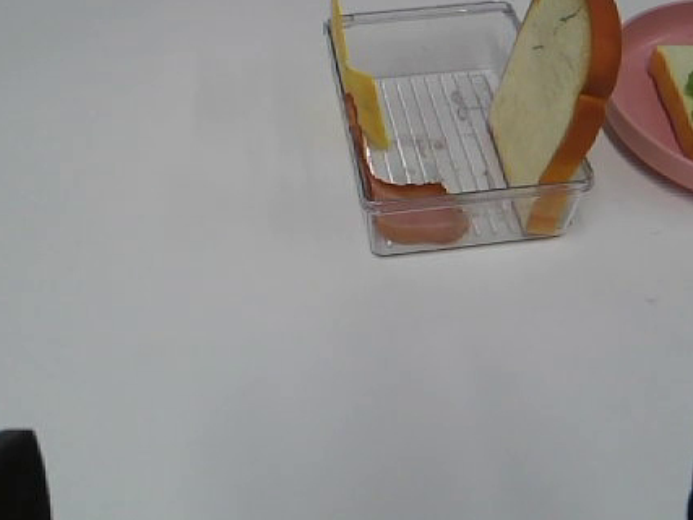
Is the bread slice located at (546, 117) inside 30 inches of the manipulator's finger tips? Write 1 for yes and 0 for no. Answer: 1
